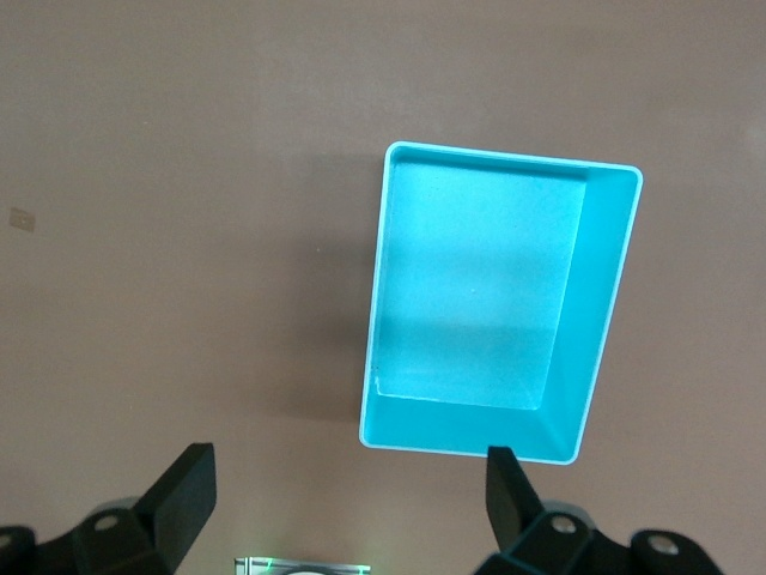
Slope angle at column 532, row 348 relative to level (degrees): 1
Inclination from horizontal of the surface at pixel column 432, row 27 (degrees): 0
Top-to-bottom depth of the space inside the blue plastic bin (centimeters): 9.9
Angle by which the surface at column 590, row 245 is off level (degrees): 87
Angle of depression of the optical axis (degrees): 75
